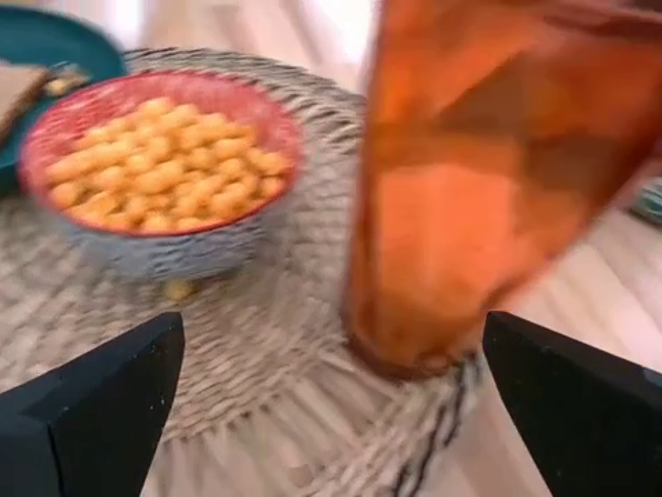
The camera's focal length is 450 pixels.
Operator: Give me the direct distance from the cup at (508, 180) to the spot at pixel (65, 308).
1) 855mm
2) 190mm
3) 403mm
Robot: 2
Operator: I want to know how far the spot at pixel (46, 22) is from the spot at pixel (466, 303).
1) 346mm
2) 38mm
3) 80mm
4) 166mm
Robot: 1
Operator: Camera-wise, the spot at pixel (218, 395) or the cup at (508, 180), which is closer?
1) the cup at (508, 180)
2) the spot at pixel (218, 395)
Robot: 1
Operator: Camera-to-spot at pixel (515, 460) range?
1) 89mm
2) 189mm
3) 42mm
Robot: 2
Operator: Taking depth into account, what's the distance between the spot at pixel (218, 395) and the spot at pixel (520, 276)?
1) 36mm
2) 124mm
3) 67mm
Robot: 2
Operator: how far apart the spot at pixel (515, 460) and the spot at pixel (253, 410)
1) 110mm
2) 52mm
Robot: 1
